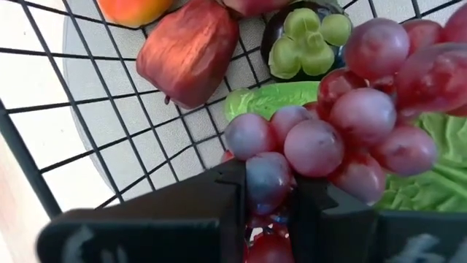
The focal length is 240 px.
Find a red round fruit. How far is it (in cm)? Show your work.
Position in the image: (314, 145)
Endpoints: (295, 125), (331, 170)
Apparent size = sqrt((331 - 295)^2 + (170 - 125)^2) = 58 px
Actual size: about 1.8 cm
Depth = focal length * actual size / apparent size = 240 * 1.8 / 58 = 7.4 cm
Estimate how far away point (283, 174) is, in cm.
7.2
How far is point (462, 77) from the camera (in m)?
0.058
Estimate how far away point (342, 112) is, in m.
0.072
